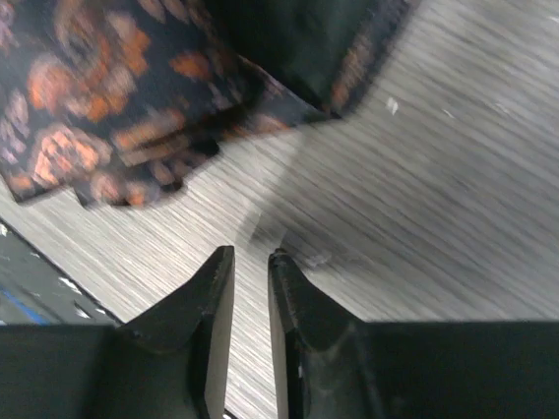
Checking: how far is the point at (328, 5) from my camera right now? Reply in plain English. The point at (328, 5) sits about 10.6 centimetres away.
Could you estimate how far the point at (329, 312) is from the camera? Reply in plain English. Approximately 8.9 centimetres.
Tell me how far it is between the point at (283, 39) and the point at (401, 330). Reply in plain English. Around 9.8 centimetres.
